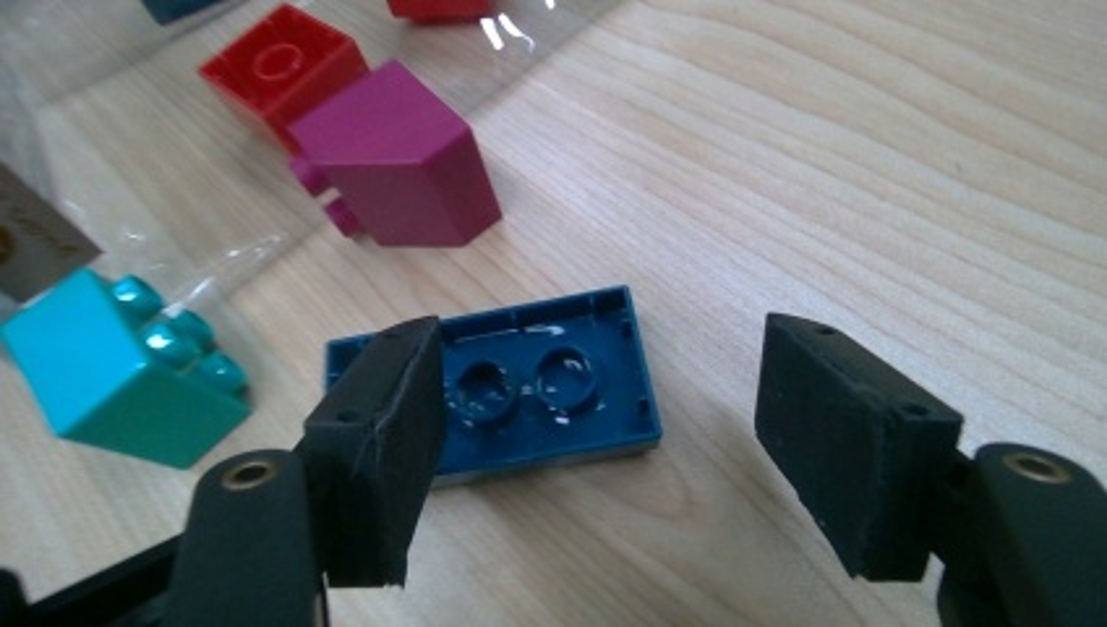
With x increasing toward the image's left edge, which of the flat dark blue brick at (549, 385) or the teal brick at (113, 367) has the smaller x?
the flat dark blue brick
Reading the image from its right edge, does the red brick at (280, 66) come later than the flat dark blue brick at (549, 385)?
yes
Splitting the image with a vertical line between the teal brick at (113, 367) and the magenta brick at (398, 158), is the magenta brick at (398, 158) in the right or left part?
right
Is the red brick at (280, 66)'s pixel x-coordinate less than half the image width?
yes
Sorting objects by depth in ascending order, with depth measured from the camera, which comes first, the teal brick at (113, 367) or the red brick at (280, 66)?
the teal brick
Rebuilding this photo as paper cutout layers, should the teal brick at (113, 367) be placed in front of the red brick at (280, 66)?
yes
